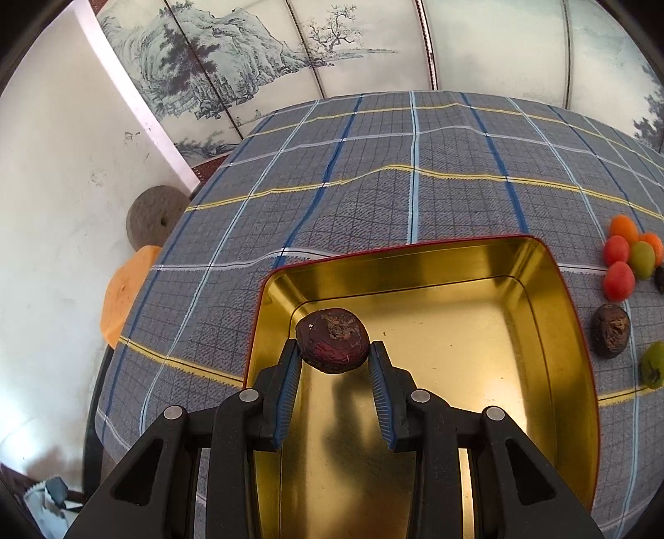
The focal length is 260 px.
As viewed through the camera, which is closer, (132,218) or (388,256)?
(388,256)

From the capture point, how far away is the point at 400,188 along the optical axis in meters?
0.228

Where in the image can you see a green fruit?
(654, 369)

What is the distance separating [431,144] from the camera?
25.8 cm

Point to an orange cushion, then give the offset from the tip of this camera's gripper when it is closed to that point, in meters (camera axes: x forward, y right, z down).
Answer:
[125,290], offset (0.449, -0.629, -0.002)

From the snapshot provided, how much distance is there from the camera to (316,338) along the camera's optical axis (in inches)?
4.25

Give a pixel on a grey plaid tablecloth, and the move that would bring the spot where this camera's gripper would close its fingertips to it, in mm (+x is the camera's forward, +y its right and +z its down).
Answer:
(415,187), offset (96, 80, -125)

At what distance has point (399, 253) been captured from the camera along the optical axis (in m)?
0.138

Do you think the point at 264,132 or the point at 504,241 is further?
the point at 264,132

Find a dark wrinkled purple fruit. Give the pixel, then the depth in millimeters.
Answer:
(332, 341), 108 millimeters

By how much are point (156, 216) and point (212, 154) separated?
1.600ft

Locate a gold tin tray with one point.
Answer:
[540, 307]

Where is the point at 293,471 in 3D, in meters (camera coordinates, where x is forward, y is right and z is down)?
(0.128, -0.025, 0.123)

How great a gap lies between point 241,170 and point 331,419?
368 millimetres

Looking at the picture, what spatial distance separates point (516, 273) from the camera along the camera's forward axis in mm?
143

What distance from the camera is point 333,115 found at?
39.0 centimetres

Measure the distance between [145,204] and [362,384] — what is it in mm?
1517

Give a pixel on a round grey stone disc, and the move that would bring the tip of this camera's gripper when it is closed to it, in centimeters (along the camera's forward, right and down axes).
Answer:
(154, 218), offset (102.9, -102.0, -38.7)

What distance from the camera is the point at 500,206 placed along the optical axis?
190 millimetres

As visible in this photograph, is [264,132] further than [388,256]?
Yes

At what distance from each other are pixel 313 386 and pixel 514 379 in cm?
13.1

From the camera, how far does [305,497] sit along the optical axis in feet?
0.380

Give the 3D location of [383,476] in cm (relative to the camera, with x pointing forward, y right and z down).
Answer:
(11.4, 2.9, 11.5)
